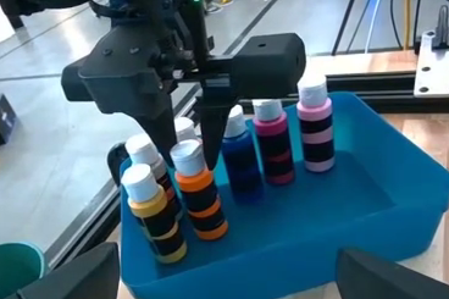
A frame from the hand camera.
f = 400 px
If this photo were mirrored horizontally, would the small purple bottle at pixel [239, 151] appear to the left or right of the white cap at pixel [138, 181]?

left

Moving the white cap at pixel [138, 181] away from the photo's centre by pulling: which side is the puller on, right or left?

left

